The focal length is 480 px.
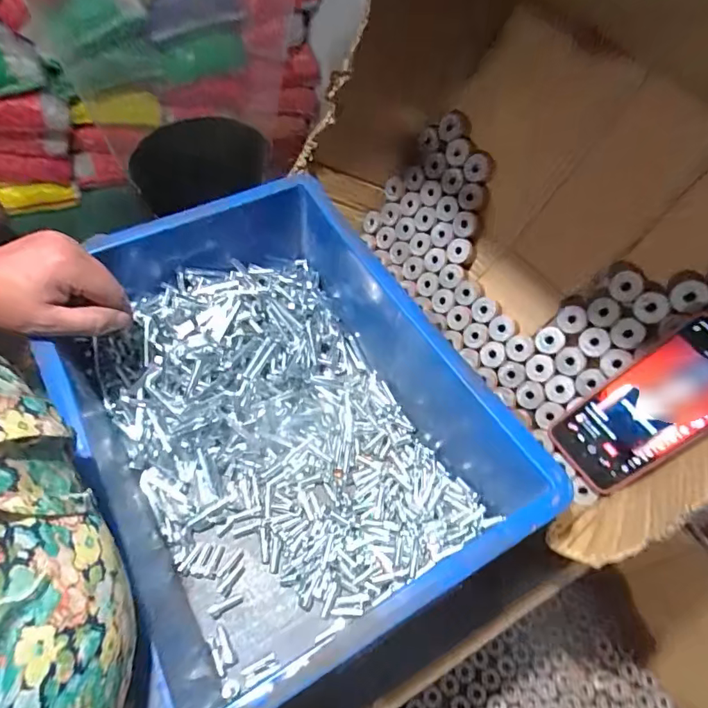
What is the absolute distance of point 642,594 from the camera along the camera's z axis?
537mm

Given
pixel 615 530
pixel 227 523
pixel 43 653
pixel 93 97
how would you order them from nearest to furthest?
pixel 43 653
pixel 615 530
pixel 227 523
pixel 93 97

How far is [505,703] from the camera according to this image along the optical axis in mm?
525

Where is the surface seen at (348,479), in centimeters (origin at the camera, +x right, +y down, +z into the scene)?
(-0.7, 12.5, 45.9)

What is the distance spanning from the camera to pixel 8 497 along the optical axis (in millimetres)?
211

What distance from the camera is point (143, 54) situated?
64.68 inches

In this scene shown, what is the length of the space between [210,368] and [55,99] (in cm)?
162.2

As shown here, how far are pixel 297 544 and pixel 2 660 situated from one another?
26.8cm

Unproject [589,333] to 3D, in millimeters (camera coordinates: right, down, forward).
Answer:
(225, -17, 465)

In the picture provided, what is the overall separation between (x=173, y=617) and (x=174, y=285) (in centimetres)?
31.5

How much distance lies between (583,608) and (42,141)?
202.0cm

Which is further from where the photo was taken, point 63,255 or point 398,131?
point 398,131

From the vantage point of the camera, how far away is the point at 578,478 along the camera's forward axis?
1.495ft

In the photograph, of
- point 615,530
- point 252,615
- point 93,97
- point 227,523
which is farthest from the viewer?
point 93,97

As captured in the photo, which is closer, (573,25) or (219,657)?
(219,657)

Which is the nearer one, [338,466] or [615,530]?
[615,530]

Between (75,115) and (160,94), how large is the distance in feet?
0.99

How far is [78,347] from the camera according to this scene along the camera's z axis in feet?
1.49

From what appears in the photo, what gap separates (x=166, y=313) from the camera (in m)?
0.48

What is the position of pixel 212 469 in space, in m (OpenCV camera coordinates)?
(-0.137, 0.113, 0.450)

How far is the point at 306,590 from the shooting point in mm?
399

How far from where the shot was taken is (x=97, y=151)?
68.43 inches

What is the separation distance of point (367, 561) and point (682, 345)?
319 millimetres
